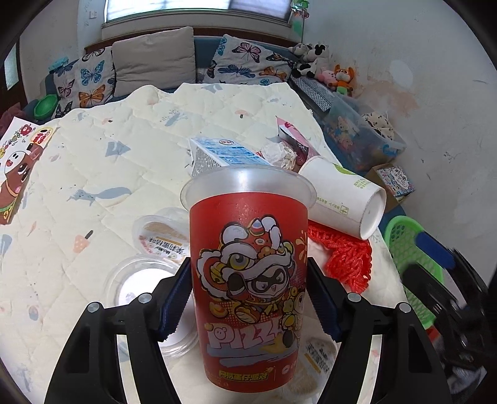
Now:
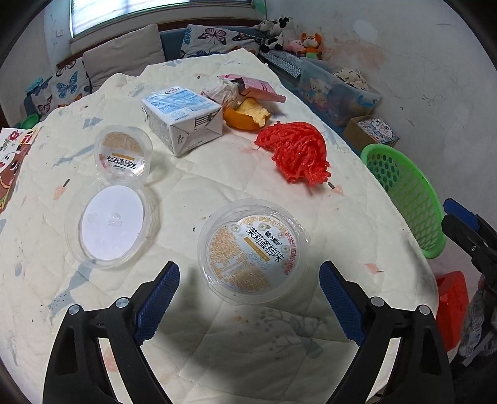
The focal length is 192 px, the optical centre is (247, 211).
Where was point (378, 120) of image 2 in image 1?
[397, 169]
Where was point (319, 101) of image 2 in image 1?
[344, 141]
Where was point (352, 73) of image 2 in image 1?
[381, 119]
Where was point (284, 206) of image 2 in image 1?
hidden
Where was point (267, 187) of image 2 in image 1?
hidden
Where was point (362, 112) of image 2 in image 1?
[383, 159]
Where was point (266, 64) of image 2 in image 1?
[310, 111]
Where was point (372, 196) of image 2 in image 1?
[391, 288]
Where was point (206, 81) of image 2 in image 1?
[250, 124]
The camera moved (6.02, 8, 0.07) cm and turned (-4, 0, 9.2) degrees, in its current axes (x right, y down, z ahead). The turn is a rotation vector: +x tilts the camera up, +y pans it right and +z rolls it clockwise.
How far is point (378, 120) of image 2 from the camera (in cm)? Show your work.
Match in image 1: (397, 169)
Lens distortion: too large to triangulate
Depth by eye ≈ 77.1 cm
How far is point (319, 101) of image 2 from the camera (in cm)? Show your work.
Match in image 1: (344, 141)
Lens distortion: too large to triangulate
Depth by eye ≈ 84.8 cm
